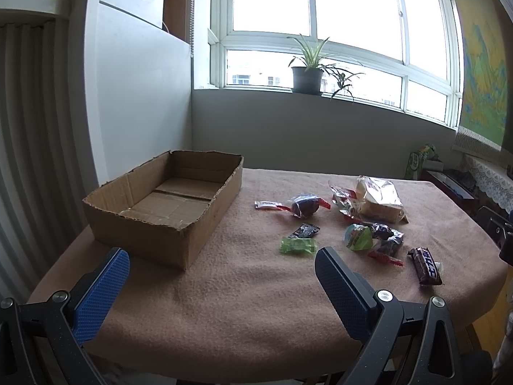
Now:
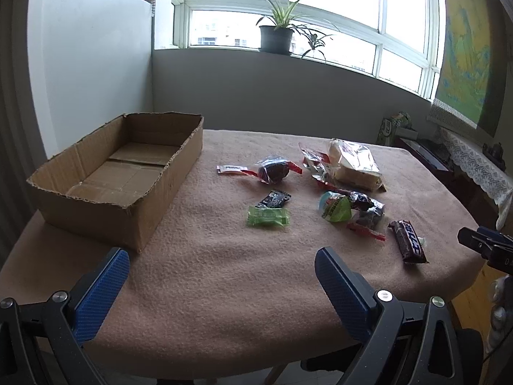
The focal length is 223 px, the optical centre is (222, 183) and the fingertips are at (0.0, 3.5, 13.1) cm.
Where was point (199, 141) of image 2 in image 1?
[239, 178]
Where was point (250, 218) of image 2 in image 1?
[283, 246]
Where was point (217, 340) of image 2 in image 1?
[249, 345]
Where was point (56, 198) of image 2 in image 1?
[113, 217]
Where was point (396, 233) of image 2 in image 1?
[414, 259]
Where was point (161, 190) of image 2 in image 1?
[207, 219]
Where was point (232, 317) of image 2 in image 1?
[263, 326]
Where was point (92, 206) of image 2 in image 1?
[148, 227]
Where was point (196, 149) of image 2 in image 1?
[236, 186]
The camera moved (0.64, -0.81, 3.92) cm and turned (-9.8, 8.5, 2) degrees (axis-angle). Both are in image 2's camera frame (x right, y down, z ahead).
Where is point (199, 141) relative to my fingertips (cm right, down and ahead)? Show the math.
In image 1: (239, 178)
Lens distortion: small
Without the rotation = (239, 178) rotated by (9.8, -8.5, -2) degrees = (205, 139)
Shift in x = 205 - 199 = 6 px, too small to triangulate
Estimated depth: about 34.9 cm
Right of the camera: about -3.7 cm
Down from the camera: about -6.7 cm
Offset = (right, down, depth) - fingertips = (-3.7, -6.7, 34.9) - (0.0, 3.5, 13.1) = (-3.7, -10.2, 21.8) cm
Between the fingers? no
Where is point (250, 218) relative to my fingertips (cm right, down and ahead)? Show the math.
In image 1: (283, 246)
Lens distortion: too large to triangulate
Estimated depth: about 24.9 cm
Right of the camera = (x - centre x) * depth / focal length = (250 - 222) * 24.9 / 223 = 3.1 cm
Down from the camera = (y - centre y) * depth / focal length = (218 - 183) * 24.9 / 223 = 3.9 cm
Offset = (right, down, depth) - fingertips = (3.1, 3.9, 24.9) - (0.0, 3.5, 13.1) = (3.1, 0.4, 11.8) cm
Between the fingers? no
